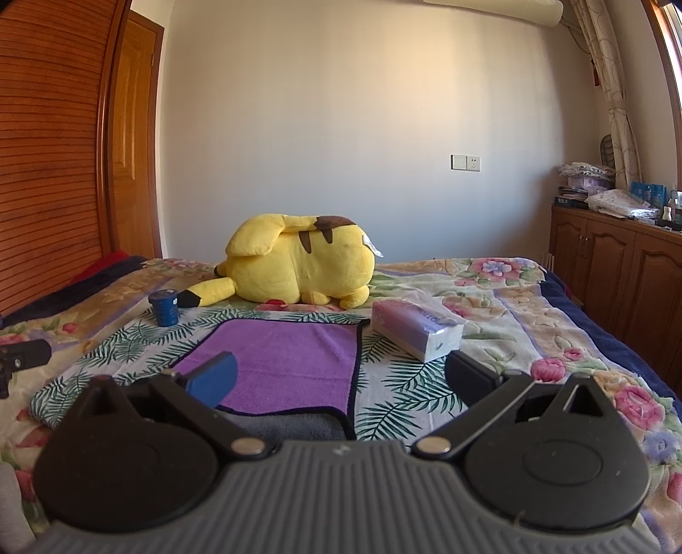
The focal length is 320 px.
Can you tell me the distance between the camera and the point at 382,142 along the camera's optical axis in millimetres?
1624

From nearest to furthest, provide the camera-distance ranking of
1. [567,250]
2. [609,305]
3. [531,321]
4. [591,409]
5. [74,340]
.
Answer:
1. [591,409]
2. [74,340]
3. [531,321]
4. [609,305]
5. [567,250]

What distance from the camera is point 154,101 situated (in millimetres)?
1583

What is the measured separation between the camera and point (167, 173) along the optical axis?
1.792 metres

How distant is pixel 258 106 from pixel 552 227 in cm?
190.9

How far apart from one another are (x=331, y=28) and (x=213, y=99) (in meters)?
0.847

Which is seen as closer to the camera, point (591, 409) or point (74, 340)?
point (591, 409)

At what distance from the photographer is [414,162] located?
1.636 meters

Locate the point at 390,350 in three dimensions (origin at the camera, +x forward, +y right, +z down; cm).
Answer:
(52.9, 8.2, 12.1)

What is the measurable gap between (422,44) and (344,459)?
78.70 inches

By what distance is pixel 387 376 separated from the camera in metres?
0.454

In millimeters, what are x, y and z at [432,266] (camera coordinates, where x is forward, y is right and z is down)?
(1016, 297, -45)

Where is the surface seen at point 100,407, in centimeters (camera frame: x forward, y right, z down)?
(6.6, -7.0, 3.7)

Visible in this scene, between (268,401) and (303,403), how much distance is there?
0.047m

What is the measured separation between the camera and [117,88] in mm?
1235

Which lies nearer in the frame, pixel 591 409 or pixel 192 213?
pixel 591 409

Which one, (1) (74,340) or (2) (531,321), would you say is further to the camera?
(2) (531,321)

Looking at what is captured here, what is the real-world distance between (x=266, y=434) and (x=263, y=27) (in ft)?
6.937

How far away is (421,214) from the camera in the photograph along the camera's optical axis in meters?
1.718

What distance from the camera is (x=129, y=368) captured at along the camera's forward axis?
433 millimetres

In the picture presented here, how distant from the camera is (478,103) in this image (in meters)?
1.483

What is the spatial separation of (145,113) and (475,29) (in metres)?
2.136

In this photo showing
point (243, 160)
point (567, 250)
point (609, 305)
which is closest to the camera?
point (609, 305)
